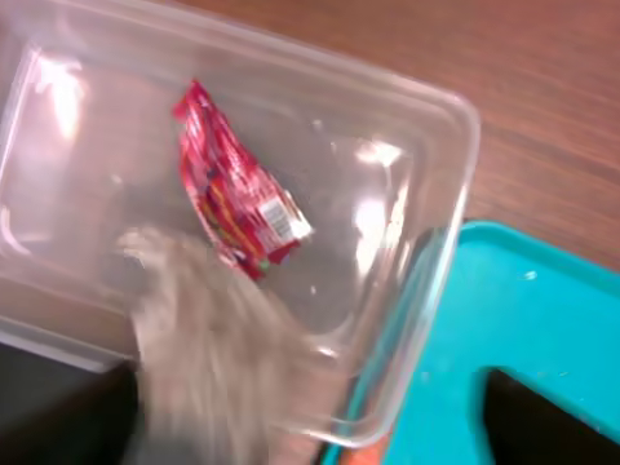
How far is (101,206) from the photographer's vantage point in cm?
31.2

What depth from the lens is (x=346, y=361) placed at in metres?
0.308

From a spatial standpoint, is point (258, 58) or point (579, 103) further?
point (579, 103)

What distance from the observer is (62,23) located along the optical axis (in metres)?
0.293

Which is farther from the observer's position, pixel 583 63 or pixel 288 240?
pixel 583 63

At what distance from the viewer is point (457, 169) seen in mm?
207

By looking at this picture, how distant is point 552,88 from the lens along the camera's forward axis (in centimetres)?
30.5

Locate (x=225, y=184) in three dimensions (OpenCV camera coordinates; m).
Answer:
(-0.055, -0.031, 0.273)

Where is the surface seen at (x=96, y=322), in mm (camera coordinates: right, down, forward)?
(-162, 68, 316)

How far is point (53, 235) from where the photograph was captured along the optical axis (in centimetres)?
31.4

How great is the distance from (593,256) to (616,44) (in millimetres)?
155

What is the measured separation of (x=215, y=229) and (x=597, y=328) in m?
0.286

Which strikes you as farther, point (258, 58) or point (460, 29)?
point (460, 29)

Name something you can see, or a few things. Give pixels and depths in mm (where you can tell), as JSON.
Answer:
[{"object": "clear plastic rectangular tub", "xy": [65, 181]}, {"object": "red crinkled snack wrapper", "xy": [234, 187], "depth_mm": 274}]

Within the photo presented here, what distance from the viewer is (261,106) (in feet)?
0.999

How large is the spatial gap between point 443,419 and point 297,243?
0.171 meters

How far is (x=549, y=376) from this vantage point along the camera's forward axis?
1.013ft

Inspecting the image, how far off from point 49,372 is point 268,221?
0.209 m
